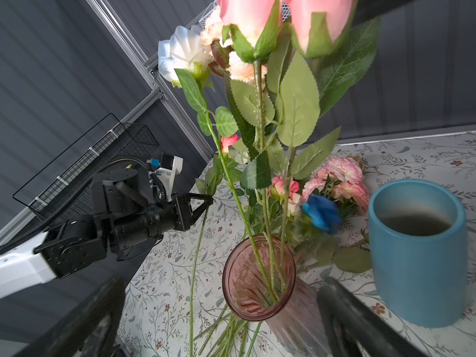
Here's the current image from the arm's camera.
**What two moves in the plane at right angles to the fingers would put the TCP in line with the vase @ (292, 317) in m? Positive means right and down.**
0.090, 0.187

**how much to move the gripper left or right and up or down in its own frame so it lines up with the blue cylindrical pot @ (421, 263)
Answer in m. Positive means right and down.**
0.196, 0.074

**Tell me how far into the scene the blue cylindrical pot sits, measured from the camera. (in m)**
0.199

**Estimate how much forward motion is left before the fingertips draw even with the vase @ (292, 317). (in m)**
0.096

